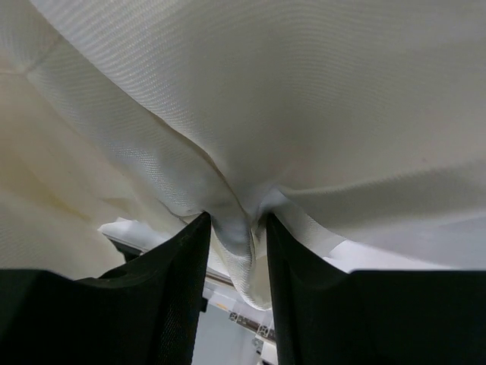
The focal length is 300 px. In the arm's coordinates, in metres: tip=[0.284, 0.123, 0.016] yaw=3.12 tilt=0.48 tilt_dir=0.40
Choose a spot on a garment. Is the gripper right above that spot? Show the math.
Garment: pixel (329, 114)
Spot straight below the gripper: (238, 218)
Gap right in the image ≈ 0.025 m
Gap up in the image ≈ 0.068 m
Image right, in the arm's axes = (cos(yaw), sin(yaw)) = (cos(3.12), sin(3.12)) = (-1.000, 0.022)
Image up, in the arm's axes = (-sin(yaw), cos(yaw)) = (-0.022, -1.000)
Move = gap right · image right + gap up · image up = 0.025 · (-1.000, 0.022) + 0.068 · (-0.022, -1.000) = (-0.026, -0.067) m
Target = tip + move = (0.284, 0.123) + (-0.026, -0.067) = (0.258, 0.056) m
Length of the move = √((-0.026)² + (-0.067)²) = 0.072 m
Lined up (within 0.02 m)? 0.072 ≥ 0.02, so no
